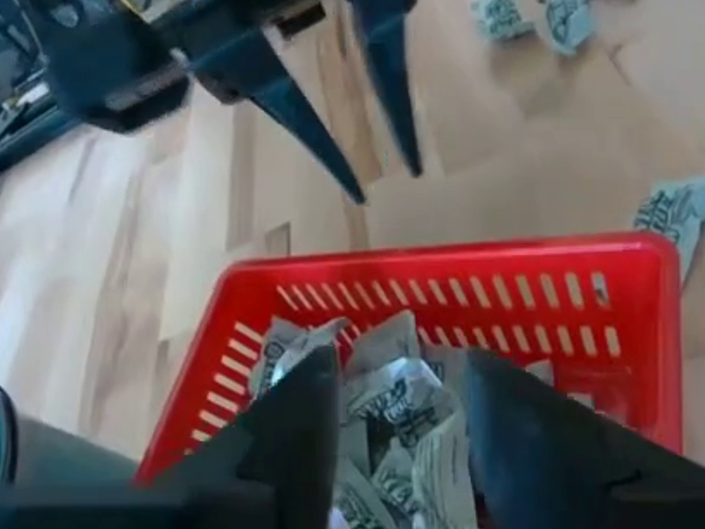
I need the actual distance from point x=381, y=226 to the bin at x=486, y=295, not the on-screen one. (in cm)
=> 11.0 centimeters
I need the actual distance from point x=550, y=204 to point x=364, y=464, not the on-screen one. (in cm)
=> 13.3 centimeters
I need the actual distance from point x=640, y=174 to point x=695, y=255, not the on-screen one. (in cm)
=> 4.4 centimeters
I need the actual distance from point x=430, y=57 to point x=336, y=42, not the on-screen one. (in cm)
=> 9.7 centimeters
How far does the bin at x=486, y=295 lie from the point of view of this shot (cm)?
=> 17.3 centimeters
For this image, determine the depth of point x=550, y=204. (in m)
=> 0.236 meters
